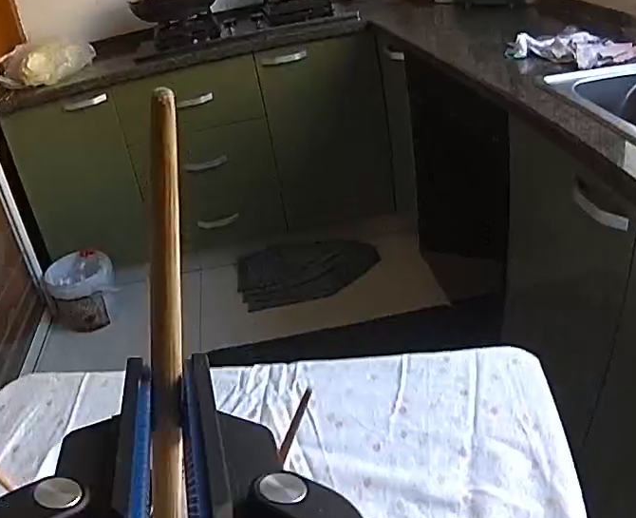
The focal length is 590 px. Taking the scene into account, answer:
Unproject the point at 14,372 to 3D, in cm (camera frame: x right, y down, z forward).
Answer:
(-90.3, 35.6, 158.1)

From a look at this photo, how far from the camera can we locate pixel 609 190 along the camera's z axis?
74.5 cm

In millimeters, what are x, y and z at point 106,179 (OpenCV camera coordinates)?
(-707, -271, 1872)

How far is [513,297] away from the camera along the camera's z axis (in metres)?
1.193

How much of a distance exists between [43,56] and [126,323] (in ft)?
3.123

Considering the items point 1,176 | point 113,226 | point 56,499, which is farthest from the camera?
point 113,226

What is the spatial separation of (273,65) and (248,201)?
1.594ft

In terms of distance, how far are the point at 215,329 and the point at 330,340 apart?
38.8 cm

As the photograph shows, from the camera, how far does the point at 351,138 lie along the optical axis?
1.965 m

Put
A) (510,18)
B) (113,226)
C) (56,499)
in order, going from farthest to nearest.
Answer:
(113,226)
(510,18)
(56,499)

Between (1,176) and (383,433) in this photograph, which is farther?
(1,176)

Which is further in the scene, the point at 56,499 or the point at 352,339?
the point at 352,339

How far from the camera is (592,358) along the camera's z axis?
34.22 inches

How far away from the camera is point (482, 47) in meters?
1.271

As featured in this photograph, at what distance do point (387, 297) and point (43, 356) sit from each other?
1149 millimetres

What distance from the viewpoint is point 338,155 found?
1992mm

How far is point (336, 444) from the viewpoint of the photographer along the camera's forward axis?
0.502 meters

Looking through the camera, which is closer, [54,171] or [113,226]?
[54,171]

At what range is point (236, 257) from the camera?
7.104 ft

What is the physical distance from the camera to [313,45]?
5.809 feet

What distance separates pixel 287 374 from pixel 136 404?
1.618ft

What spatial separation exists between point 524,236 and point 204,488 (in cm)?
108.6

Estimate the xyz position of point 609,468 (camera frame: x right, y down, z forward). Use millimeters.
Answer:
(492, 326, 820)
